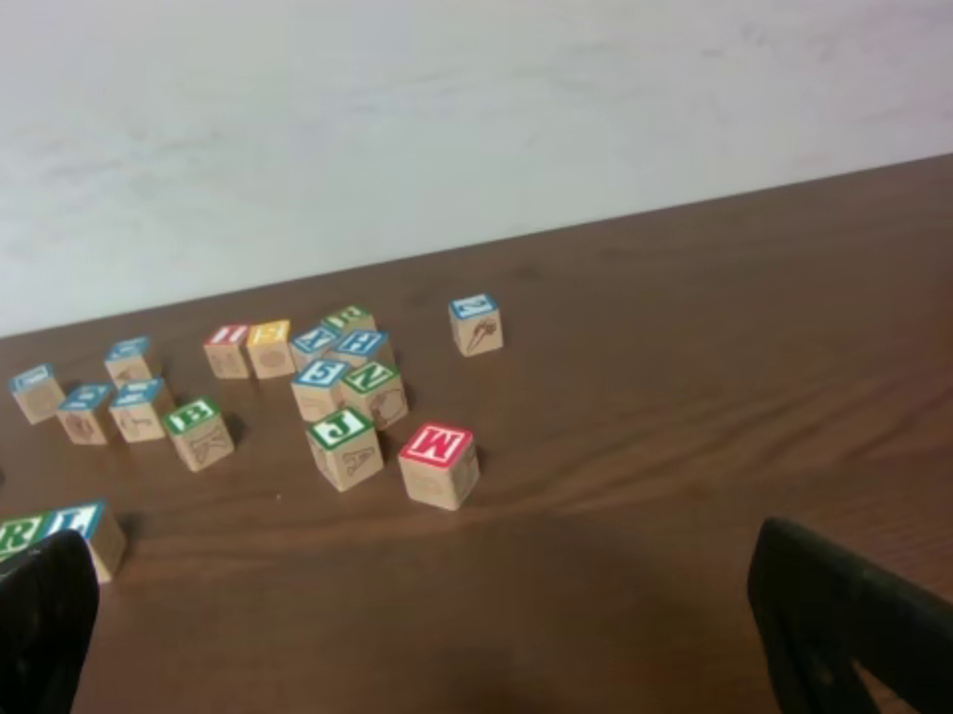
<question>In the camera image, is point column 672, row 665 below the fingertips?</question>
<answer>Yes.</answer>
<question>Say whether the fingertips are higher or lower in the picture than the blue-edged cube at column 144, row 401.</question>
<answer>The fingertips are lower in the picture.</answer>
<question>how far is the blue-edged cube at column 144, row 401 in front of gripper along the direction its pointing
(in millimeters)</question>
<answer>Close to 300 millimeters.</answer>
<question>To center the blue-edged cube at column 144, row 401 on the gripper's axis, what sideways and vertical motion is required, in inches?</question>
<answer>Move the gripper 7.0 inches to the left and 5.3 inches down.</answer>
